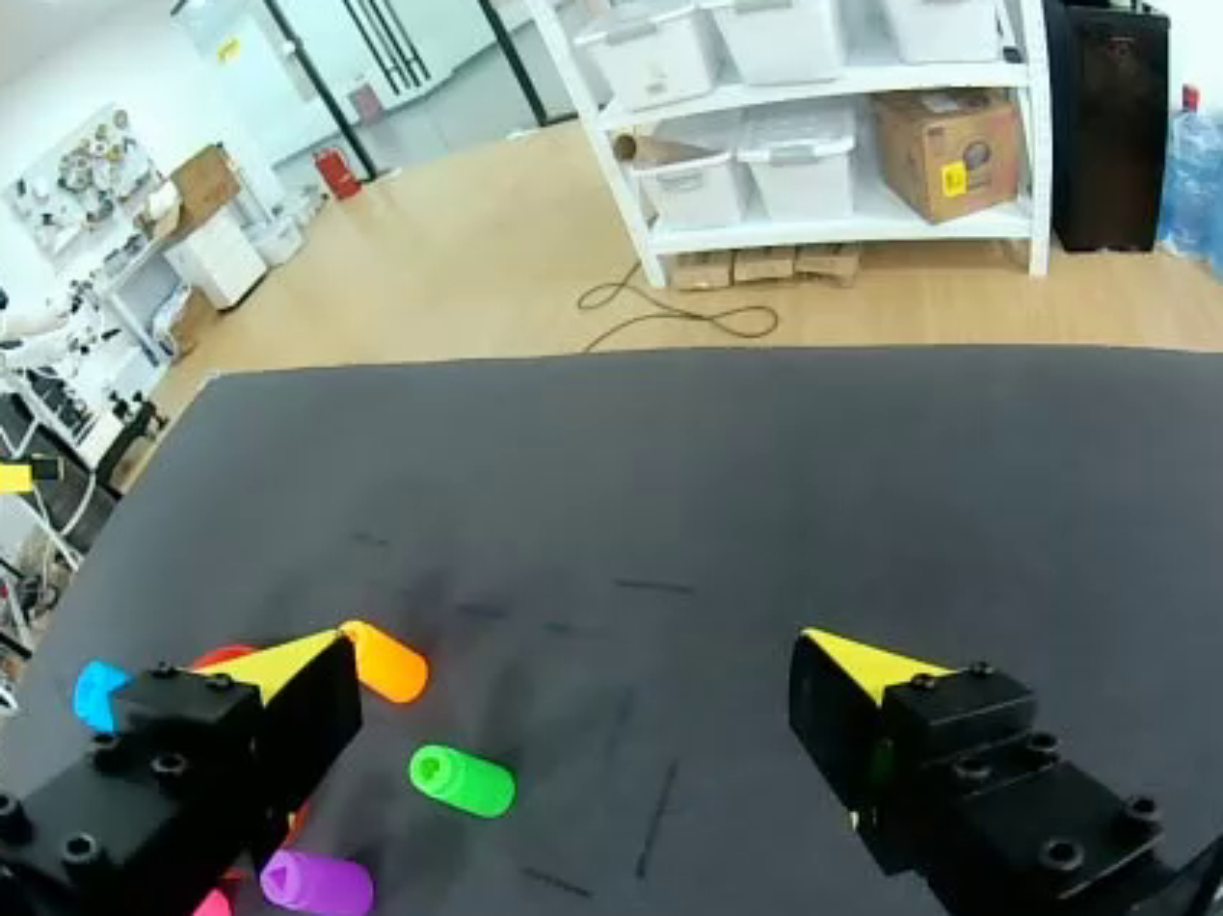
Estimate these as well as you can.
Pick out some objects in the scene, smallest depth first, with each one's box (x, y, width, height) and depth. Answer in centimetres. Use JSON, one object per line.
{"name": "green plastic cup", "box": [411, 746, 104, 72], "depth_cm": 23.9}
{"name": "white metal shelf", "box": [598, 38, 431, 92], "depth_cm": 104.0}
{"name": "cardboard box", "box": [873, 90, 151, 132], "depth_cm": 111.6}
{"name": "white storage bin", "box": [737, 101, 119, 119], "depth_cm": 129.7}
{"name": "white metal shelf", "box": [651, 173, 381, 81], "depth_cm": 133.4}
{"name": "cardboard box", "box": [795, 243, 67, 43], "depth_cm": 142.0}
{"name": "white storage bin", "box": [630, 116, 116, 115], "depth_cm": 146.1}
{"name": "cardboard box", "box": [731, 246, 64, 37], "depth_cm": 154.2}
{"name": "cardboard box", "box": [668, 251, 63, 41], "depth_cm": 164.6}
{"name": "cardboard box", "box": [171, 144, 69, 84], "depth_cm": 339.0}

